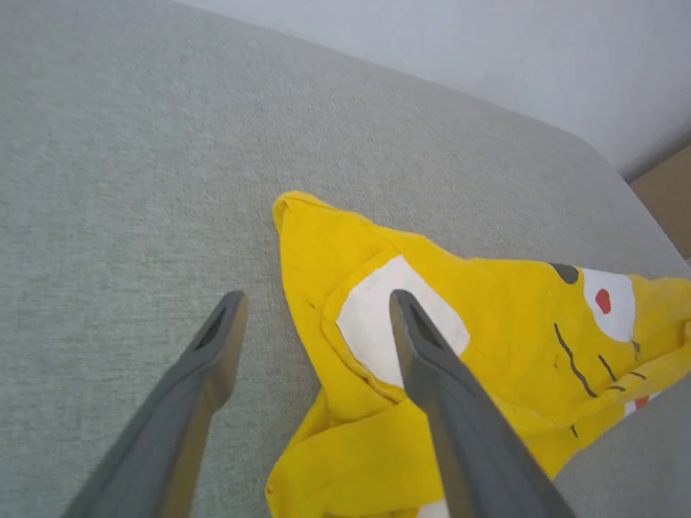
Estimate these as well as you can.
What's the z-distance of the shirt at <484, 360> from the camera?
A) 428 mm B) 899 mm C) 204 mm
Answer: C
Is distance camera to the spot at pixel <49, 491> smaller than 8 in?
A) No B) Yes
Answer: B
